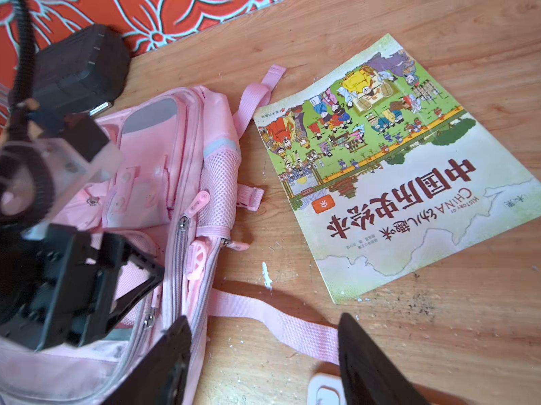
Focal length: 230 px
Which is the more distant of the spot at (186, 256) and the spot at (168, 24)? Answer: the spot at (168, 24)
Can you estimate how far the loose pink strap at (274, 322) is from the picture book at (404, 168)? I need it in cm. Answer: 19.3 centimetres
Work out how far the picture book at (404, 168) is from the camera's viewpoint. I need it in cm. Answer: 23.1 centimetres
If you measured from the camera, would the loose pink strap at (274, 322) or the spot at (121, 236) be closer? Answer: the spot at (121, 236)
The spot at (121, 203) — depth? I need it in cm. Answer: 27.9 centimetres
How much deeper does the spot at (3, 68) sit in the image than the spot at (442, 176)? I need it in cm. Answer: 31.5 centimetres
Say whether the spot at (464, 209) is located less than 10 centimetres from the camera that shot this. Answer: no
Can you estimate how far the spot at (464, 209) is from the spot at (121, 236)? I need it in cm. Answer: 28.5 centimetres
